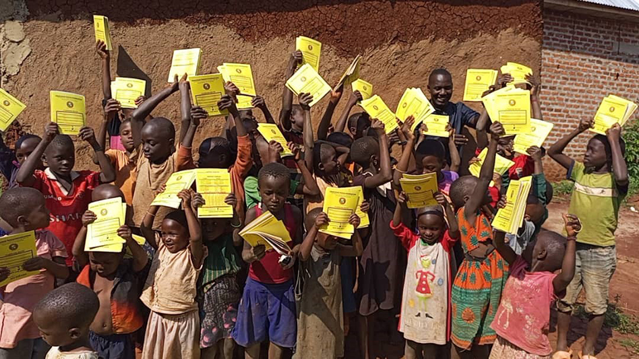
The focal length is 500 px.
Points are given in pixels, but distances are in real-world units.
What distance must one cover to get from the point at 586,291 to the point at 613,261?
0.31m

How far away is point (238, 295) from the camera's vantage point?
10.7 ft

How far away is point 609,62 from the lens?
8359mm

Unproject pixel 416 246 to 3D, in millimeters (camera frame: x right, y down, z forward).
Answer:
(636, 440, 3293)

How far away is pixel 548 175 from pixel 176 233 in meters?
6.84

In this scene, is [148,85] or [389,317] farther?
[148,85]

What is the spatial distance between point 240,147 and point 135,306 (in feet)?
4.05

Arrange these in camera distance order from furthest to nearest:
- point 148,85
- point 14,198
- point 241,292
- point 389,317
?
point 148,85, point 389,317, point 241,292, point 14,198

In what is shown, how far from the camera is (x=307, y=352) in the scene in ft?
10.4

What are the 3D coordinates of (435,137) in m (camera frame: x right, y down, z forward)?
(1.02, -0.37, 4.43)

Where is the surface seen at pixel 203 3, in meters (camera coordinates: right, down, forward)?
(-1.19, -1.81, 5.18)

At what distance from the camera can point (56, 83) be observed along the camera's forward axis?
4871 millimetres

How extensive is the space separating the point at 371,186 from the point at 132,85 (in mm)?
2231

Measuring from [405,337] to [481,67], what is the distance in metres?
3.71

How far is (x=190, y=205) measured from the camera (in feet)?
9.70

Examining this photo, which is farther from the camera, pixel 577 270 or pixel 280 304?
pixel 577 270

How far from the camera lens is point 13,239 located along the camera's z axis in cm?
260

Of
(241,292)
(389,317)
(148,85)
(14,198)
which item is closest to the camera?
(14,198)

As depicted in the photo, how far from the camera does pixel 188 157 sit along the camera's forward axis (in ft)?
11.5

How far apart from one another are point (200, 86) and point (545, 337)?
105 inches

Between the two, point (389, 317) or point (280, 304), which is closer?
point (280, 304)

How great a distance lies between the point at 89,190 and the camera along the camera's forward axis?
11.5 ft

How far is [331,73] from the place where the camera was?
5617 millimetres
